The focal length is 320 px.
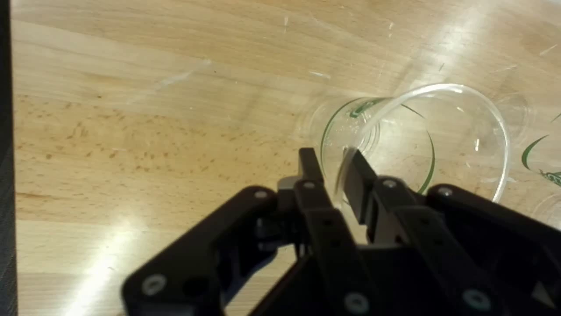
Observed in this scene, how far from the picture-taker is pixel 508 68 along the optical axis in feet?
0.896

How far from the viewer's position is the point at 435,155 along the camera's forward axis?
0.931 ft

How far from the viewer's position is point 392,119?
0.860ft

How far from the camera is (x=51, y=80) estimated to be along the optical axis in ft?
0.646

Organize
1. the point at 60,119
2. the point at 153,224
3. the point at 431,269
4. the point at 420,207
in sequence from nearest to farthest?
the point at 431,269 → the point at 420,207 → the point at 60,119 → the point at 153,224

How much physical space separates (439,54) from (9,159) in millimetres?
1163

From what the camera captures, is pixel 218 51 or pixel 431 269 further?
pixel 218 51

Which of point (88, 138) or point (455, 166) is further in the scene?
point (455, 166)

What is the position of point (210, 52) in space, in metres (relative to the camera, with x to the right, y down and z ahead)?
(-0.049, -0.068, 0.213)

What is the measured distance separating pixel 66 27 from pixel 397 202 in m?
0.207

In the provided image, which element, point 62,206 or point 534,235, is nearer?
point 534,235

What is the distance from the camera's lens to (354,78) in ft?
0.796

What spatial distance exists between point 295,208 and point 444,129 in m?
0.211

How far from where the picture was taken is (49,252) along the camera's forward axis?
9.04 inches

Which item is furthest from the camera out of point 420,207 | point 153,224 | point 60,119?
point 153,224

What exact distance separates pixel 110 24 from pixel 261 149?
126 mm

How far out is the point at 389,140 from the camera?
268 millimetres

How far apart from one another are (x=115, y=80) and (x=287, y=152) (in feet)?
0.419

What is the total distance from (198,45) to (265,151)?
3.45 inches

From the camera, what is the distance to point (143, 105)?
0.701 ft

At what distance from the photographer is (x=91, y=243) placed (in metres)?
0.235

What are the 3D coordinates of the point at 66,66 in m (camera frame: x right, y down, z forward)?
(-0.133, -0.054, 0.196)

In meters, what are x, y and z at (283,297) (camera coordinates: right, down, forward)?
(0.000, 0.035, 0.079)
